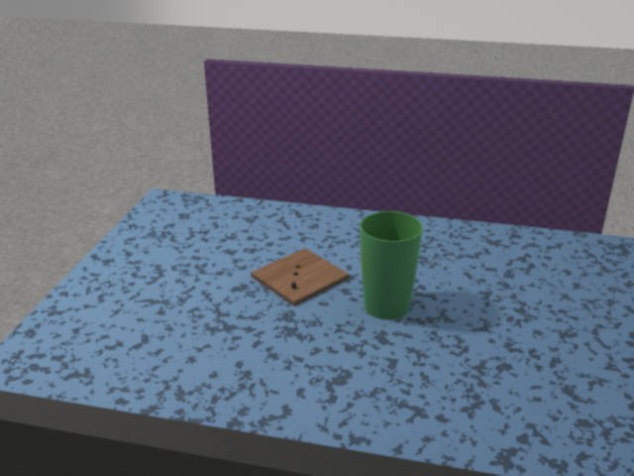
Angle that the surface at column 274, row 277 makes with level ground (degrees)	0
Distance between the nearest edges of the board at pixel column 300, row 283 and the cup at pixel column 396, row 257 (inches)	1.8
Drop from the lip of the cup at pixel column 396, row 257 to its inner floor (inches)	4.4
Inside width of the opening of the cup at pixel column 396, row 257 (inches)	2.8
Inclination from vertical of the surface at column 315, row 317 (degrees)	90
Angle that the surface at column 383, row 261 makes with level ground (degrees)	87
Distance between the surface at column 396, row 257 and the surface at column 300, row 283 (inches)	6.3
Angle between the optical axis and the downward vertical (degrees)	60
